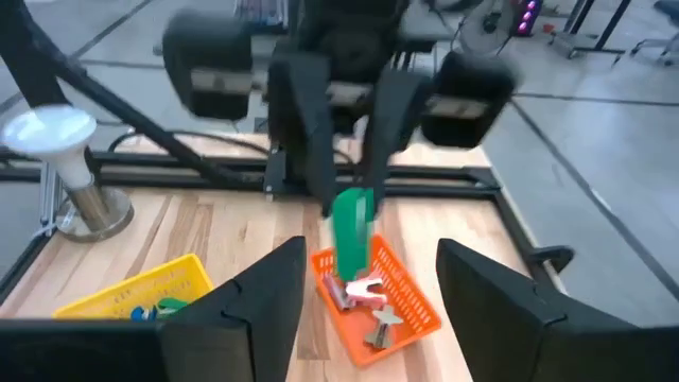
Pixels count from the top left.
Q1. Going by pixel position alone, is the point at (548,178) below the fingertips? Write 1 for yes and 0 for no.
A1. 0.

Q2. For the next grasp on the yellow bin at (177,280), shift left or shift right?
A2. Left.

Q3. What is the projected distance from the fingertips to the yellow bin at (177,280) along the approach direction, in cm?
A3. 27.4 centimetres.

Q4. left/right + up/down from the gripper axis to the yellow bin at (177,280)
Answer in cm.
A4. Left: 21.8 centimetres, down: 20.4 centimetres.

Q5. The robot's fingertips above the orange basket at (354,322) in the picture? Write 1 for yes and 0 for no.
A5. 1.

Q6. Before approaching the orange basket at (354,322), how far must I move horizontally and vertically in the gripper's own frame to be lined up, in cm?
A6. Right: 0.9 centimetres, down: 26.2 centimetres.

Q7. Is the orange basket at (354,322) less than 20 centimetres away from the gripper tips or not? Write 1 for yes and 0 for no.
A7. 0

